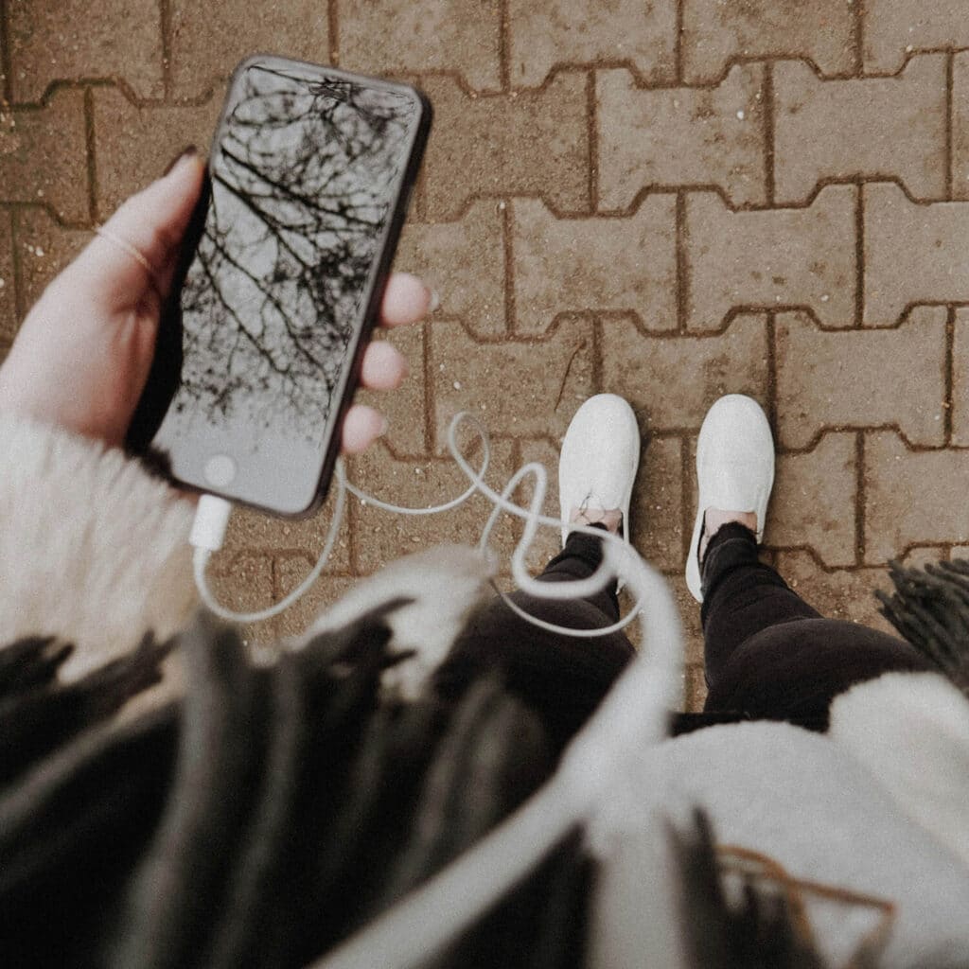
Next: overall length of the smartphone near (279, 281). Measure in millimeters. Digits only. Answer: 138
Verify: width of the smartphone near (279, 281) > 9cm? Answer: Nope.
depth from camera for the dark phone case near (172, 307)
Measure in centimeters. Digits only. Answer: 38.6
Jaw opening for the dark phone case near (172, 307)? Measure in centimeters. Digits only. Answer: 6.4
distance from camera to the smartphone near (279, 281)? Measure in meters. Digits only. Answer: 0.385
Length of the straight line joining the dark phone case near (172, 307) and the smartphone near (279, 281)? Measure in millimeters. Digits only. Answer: 35
